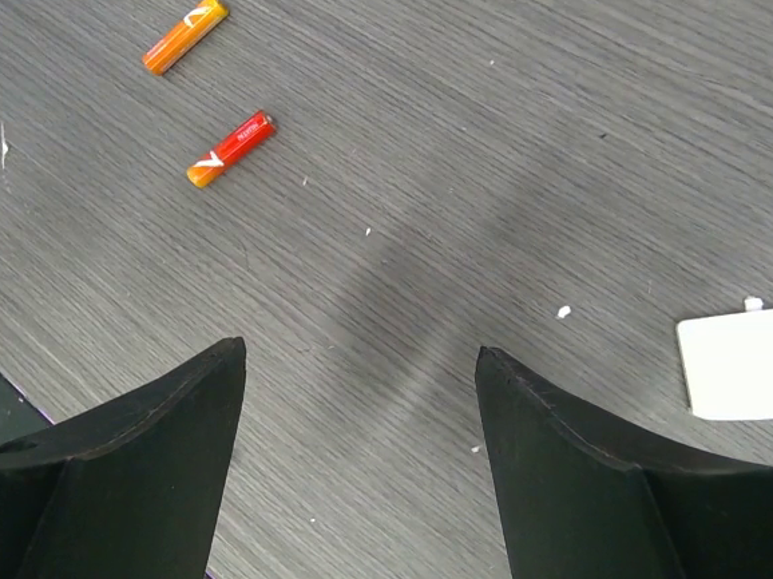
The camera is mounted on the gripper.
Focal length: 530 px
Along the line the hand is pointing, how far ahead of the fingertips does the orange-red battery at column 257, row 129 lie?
10.5 centimetres.

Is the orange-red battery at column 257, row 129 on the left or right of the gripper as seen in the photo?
Left.

